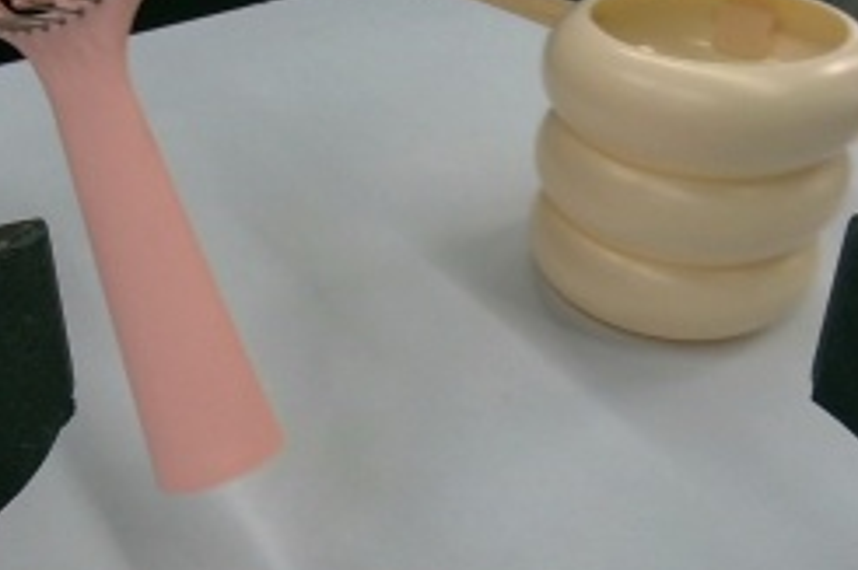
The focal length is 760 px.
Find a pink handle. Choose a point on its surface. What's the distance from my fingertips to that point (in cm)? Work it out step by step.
Where the fingertips would meet: pixel (447, 302), depth ≈ 11.2 cm
Pink handle: pixel (211, 424), depth ≈ 17.1 cm
Ahead = object depth − fingertip depth = 17.1 − 11.2 = 5.9 cm
Right of the fingertips ≈ -4.8 cm
Down from the fingertips ≈ 3.1 cm
Total distance = √(ahead² + right² + down²) = √(5.9² + (-4.8)² + 3.1²) = 8.2 cm
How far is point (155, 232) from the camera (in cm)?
17.0
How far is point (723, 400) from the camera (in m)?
0.242
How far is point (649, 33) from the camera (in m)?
0.282
